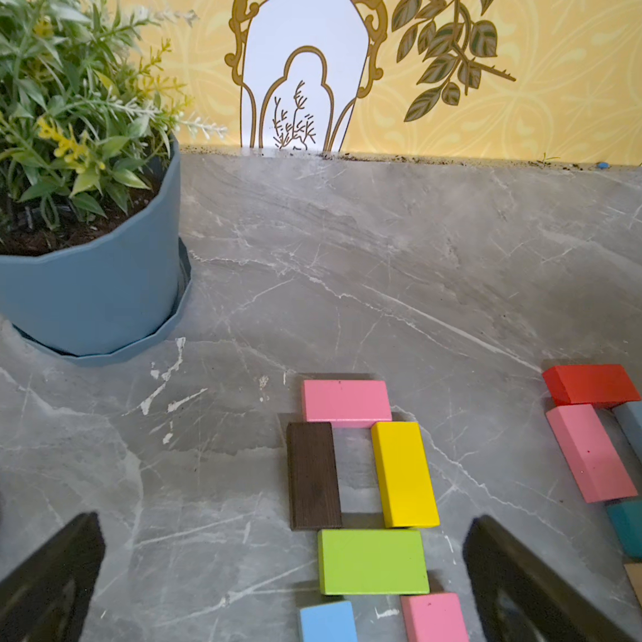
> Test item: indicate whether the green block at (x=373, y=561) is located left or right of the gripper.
right
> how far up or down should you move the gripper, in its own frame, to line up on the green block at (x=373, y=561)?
down 4.8 inches
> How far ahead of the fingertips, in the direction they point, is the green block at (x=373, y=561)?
around 2.7 inches
